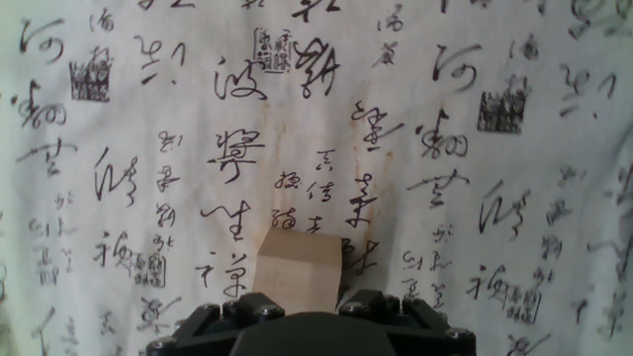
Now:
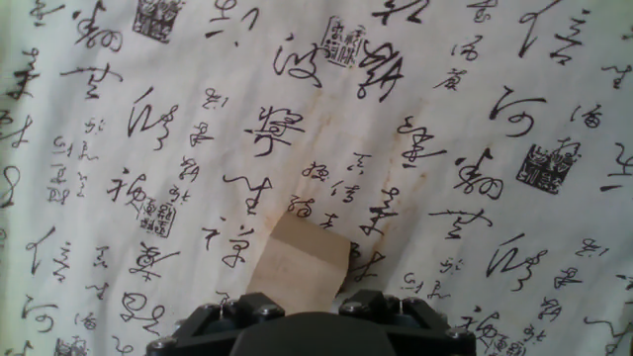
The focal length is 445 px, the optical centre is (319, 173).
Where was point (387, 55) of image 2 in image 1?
[318, 50]
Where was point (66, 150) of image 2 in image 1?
[44, 231]
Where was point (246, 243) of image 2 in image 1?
[243, 270]
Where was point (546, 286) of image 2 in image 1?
[540, 225]
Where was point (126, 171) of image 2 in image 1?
[106, 234]
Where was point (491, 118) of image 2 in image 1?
[434, 79]
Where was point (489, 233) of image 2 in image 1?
[469, 191]
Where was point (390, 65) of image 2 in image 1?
[324, 58]
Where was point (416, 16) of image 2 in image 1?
[334, 4]
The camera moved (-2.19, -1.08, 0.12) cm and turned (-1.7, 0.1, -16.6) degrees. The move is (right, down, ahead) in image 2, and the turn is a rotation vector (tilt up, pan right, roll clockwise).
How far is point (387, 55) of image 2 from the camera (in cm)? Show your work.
In image 1: (318, 50)
Lens distortion: small
Without the rotation = (318, 50) rotated by (1.7, -0.1, 16.6) degrees = (355, 41)
Shift in x = 355 - 387 = -32 px
Pixels from centre = 355 - 319 = 36 px
Depth = (focal length * move right - pixels from centre * move ahead) / shift = (445 * (-2.19) - 36 * 0.12) / (-32) = (-974.55 - 4.32) / (-32) = -978.87 / (-32) = 30.6 cm
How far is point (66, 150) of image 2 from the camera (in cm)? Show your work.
In image 1: (44, 231)
Lens distortion: small
Without the rotation = (44, 231) rotated by (1.7, -0.1, 16.6) degrees = (40, 137)
Shift in x = 40 - 66 = -26 px
Pixels from centre = 40 - 319 = -279 px
Depth = (focal length * move right - pixels from centre * move ahead) / shift = (445 * (-2.19) - (-279) * 0.12) / (-26) = (-974.55 - (-33.48)) / (-26) = -941.07 / (-26) = 36.2 cm
